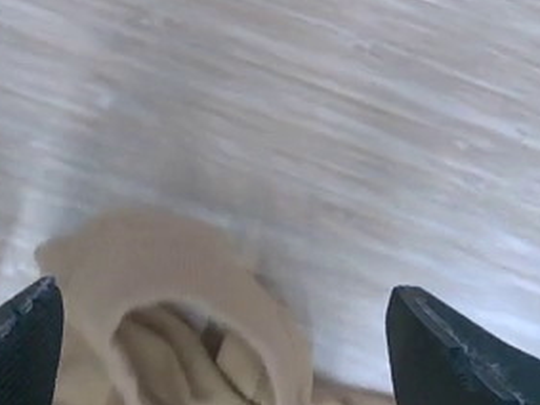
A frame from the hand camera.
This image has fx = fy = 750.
Question: What distance is the surface at 67,25 from the camera at?
[A] 27.6 centimeters [B] 13.1 centimeters
Answer: [A] 27.6 centimeters

Question: Given 20 centimeters, is the surface at 191,132 nearer the camera than that?
[A] No [B] Yes
Answer: [A] No

Question: I'd like the distance from the camera to the surface at 298,392.
[A] 28.0 centimeters [B] 71.5 centimeters [C] 114.3 centimeters [D] 44.7 centimeters
Answer: [A] 28.0 centimeters

Question: In this picture, how far from the camera is the surface at 464,235?
[A] 6.6 centimeters [B] 28.3 centimeters [C] 13.7 centimeters
Answer: [B] 28.3 centimeters

Question: How far does the camera sit from the surface at 237,142?
[A] 7.3 centimeters [B] 28.0 centimeters [C] 3.7 centimeters [D] 14.3 centimeters
Answer: [B] 28.0 centimeters

Question: Tell me the distance from the viewpoint to the surface at 380,243.
[A] 16.0 centimeters [B] 28.3 centimeters [C] 9.0 centimeters
Answer: [B] 28.3 centimeters

Question: I want to know how far the surface at 266,379 is from the surface at 67,25.
[A] 8.9 centimeters [B] 5.3 centimeters [C] 15.0 centimeters
Answer: [C] 15.0 centimeters

Question: Please estimate how far the surface at 380,243 lies from the surface at 191,132.
[A] 3.1 centimeters [B] 1.9 centimeters [C] 5.0 centimeters [D] 8.2 centimeters
Answer: [D] 8.2 centimeters

